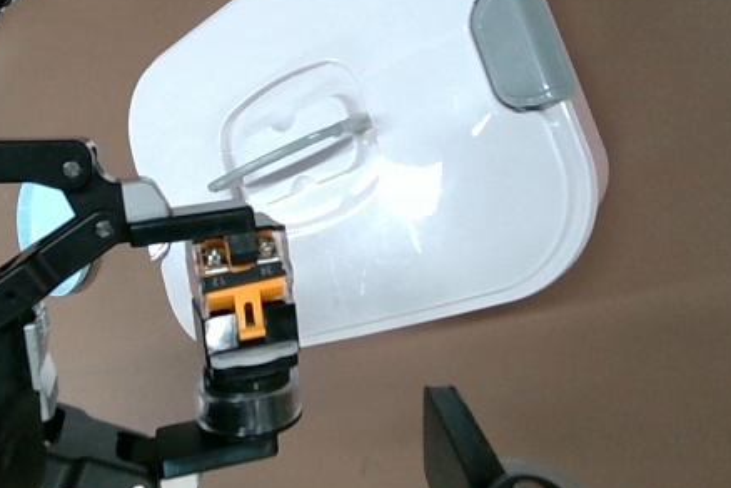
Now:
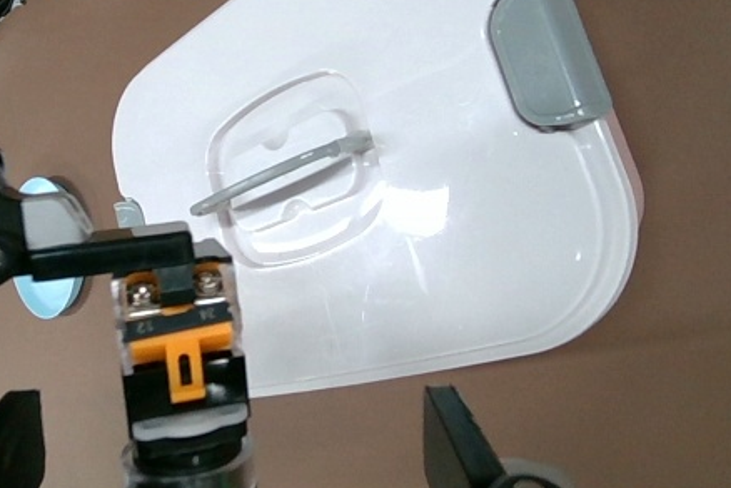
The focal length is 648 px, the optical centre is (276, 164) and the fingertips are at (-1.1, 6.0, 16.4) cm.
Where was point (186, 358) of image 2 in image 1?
[249, 305]
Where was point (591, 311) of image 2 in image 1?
[558, 264]
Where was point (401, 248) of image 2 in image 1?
[397, 215]
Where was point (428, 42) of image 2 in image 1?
[418, 35]
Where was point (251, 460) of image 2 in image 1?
[297, 387]
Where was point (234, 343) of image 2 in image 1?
[286, 293]
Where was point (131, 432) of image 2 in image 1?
[208, 362]
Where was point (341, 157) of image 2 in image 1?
[343, 137]
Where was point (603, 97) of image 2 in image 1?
[568, 81]
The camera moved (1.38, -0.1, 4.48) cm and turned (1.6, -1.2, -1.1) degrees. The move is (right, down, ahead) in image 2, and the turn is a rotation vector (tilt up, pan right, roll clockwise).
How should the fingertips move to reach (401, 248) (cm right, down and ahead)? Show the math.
In image 1: (397, 215)
Lens distortion: small
Corrected for the turn = (397, 215) rotated by (-1.6, 1.2, 1.1) degrees = (410, 236)
Parallax in y = 236 - 248 = -12 px
Pixels from centre = 236 - 164 = 72 px
Depth = (focal length · move down - pixels from centre · move ahead) / parallax = (648 · (-0.1) - 72 · 4.48) / (-12) = (-64.8 - 322.56) / (-12) = -387.36 / (-12) = 32.3 cm
Right of the camera = (x - centre x) · depth / focal length = (401 - 276) · 32.3 / 648 = 6.2 cm
Down from the camera = (y - centre y) · depth / focal length = (248 - 164) · 32.3 / 648 = 4.2 cm
From the fingertips = (right, down, depth) - fingertips = (6.2, 4.2, 32.3) - (-1.1, 6.0, 16.4) = (7.3, -1.8, 15.9) cm
Between the fingers? no
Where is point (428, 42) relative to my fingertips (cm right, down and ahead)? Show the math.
In image 1: (418, 35)
Lens distortion: small
Corrected for the turn = (418, 35) rotated by (-1.6, 1.2, 1.1) degrees = (434, 56)
Parallax in y = 56 - 42 = 14 px
Pixels from centre = 56 - 164 = -108 px
Depth = (focal length · move down - pixels from centre · move ahead) / parallax = (648 · (-0.1) - (-108) · 4.48) / 14 = (-64.8 - (-483.84)) / 14 = 419.04 / 14 = 29.9 cm
Right of the camera = (x - centre x) · depth / focal length = (428 - 276) · 29.9 / 648 = 7.0 cm
Down from the camera = (y - centre y) · depth / focal length = (42 - 164) · 29.9 / 648 = -5.6 cm
From the fingertips = (right, down, depth) - fingertips = (7.0, -5.6, 29.9) - (-1.1, 6.0, 16.4) = (8.1, -11.6, 13.5) cm
Between the fingers? no
